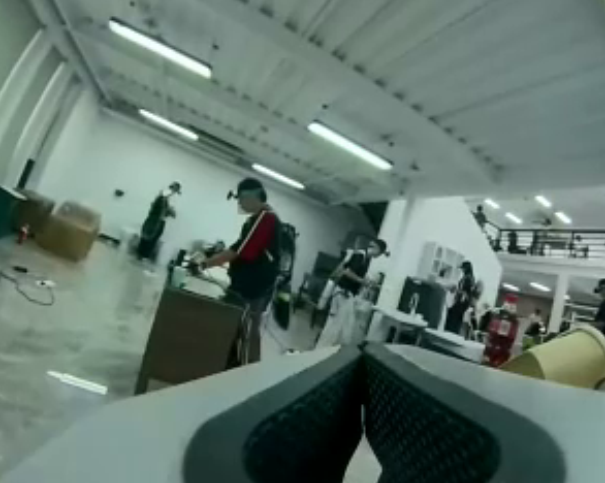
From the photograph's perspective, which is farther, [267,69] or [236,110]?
[236,110]

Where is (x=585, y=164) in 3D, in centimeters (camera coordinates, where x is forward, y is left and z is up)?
(229.2, -279.6, 68.2)

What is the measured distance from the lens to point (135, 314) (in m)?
3.07

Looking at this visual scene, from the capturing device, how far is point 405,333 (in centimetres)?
381.6

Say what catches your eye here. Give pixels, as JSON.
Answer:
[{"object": "container", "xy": [575, 356]}]

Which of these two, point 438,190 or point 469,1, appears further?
point 438,190

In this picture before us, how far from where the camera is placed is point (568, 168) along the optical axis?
2463 mm

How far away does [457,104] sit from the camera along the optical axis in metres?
2.45

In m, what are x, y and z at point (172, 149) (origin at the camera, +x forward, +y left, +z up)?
(5.349, 2.375, 1.589)

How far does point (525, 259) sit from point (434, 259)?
1.92m

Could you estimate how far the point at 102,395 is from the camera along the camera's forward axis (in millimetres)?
1636

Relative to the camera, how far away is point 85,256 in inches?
168.50

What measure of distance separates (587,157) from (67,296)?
17.322ft

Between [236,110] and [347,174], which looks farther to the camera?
[347,174]

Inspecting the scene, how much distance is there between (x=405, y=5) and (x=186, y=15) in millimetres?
2150

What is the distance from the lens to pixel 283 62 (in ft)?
9.37

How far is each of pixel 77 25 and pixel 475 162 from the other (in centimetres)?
524.7

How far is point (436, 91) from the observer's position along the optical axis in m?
2.39
